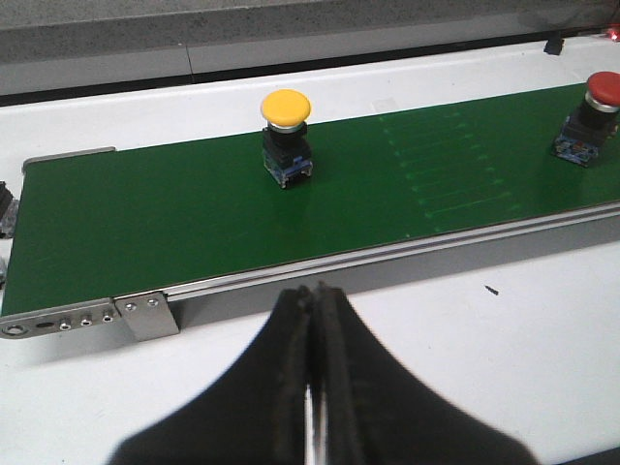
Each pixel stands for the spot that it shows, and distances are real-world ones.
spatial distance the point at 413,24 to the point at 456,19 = 65 mm
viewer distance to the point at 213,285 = 352 mm
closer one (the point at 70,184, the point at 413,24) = The point at 70,184
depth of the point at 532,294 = 422 mm
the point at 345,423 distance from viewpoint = 69 mm
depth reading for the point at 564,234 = 463 mm
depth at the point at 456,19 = 619 mm
